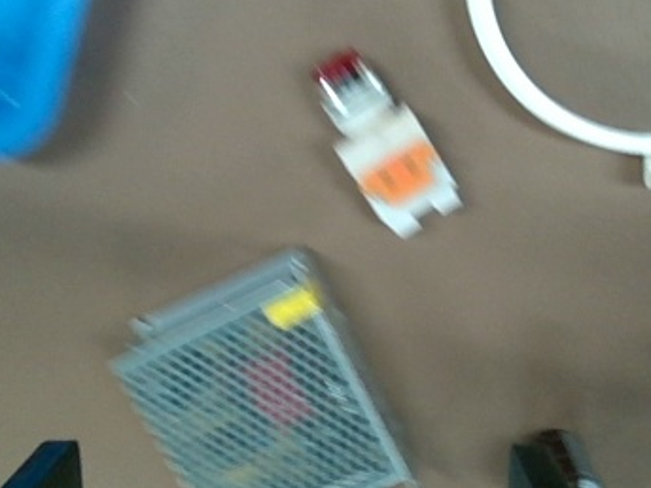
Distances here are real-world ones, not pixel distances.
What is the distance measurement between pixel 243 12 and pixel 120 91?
69 millimetres

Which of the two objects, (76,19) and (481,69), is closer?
(76,19)

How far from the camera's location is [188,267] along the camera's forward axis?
36.2cm

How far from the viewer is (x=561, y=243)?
348 millimetres

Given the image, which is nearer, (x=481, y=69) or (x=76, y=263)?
(x=481, y=69)

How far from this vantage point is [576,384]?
366 millimetres

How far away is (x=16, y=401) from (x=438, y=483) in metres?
0.223

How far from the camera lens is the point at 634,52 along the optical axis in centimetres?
32.3

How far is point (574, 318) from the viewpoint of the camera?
357 millimetres

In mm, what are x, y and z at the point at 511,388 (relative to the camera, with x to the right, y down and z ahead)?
(93, 72, 369)

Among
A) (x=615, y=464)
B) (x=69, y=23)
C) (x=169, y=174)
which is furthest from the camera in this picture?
(x=615, y=464)

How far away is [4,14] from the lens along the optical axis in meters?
0.334

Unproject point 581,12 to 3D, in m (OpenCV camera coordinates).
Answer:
(0.114, -0.104, 0.320)

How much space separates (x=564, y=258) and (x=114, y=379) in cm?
23.3

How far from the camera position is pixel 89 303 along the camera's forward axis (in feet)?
1.216

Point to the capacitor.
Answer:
[563,462]

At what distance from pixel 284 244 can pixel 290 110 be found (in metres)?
0.065

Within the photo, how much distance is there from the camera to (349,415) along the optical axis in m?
0.335
